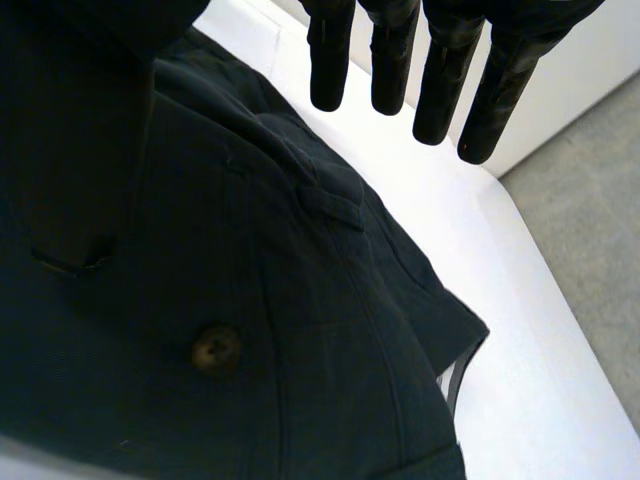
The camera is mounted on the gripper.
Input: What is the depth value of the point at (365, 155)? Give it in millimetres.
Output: 447
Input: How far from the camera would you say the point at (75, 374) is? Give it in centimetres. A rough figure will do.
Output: 14
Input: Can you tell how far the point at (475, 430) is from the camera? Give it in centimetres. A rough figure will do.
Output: 28
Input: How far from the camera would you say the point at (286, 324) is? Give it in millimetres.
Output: 191
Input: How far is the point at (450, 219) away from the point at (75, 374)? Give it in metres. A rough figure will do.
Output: 0.44
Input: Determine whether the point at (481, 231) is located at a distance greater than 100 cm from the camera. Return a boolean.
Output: False
